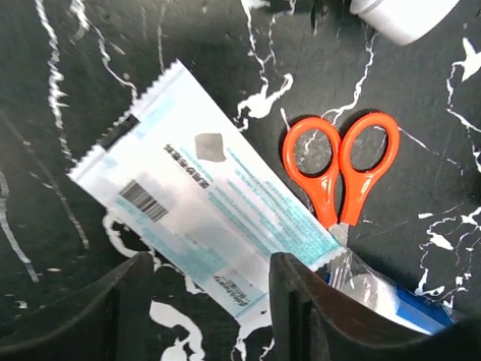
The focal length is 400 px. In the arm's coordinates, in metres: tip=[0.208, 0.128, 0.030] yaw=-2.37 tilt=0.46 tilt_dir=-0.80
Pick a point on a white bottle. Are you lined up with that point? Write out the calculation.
White bottle: pixel (405, 1)
Where the gripper would land: (211, 234)
Error right in the image ≈ 0.053 m
Error up in the image ≈ 0.086 m
Image right, in the arm's axes = (cos(yaw), sin(yaw)) = (cos(-2.37), sin(-2.37)) = (-0.717, -0.697)
Image up, in the arm's axes = (-sin(yaw), cos(yaw)) = (0.697, -0.717)
Move = error right × image right + error up × image up = 0.053 × (-0.717, -0.697) + 0.086 × (0.697, -0.717) = (0.022, -0.099) m
Goal = tip + move = (0.208, 0.128) + (0.022, -0.099) = (0.230, 0.029) m
Length of the move = √(0.022² + (-0.099)²) = 0.101 m
Lined up (within 0.02 m)? 0.101 ≥ 0.02, so no
